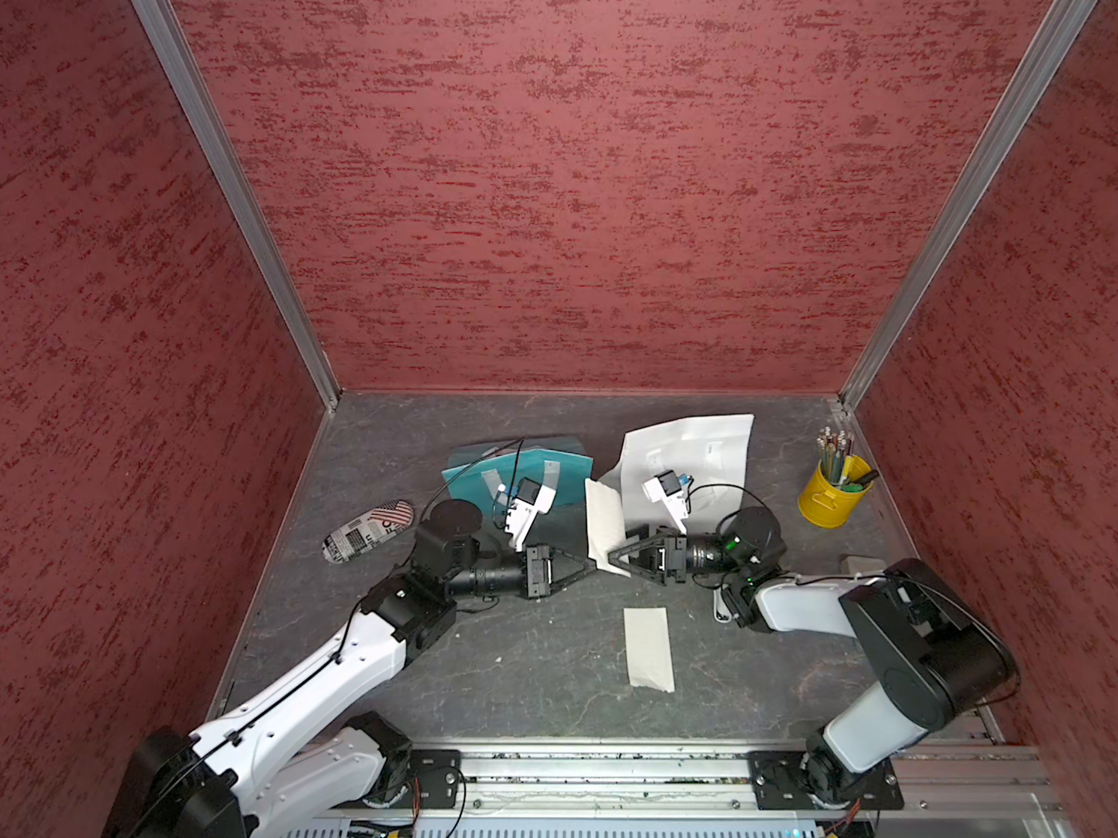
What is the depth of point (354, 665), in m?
0.508
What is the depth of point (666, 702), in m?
0.826
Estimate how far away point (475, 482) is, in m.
0.849
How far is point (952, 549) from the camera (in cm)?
95.2
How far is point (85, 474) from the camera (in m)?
0.632
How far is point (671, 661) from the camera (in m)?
0.863
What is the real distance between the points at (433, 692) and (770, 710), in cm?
51.2
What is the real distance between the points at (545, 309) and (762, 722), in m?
0.809
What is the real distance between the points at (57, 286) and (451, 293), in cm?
58.8
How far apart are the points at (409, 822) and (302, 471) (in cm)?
71.5
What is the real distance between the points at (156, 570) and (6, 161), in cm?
49.6
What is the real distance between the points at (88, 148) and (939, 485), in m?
1.348
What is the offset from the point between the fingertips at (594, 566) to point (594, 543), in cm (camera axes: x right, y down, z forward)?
0.2, -2.6, 2.4
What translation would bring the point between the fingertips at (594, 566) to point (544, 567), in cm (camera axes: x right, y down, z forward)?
-6.2, -0.7, -4.1
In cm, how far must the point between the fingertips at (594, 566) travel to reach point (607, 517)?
9.5
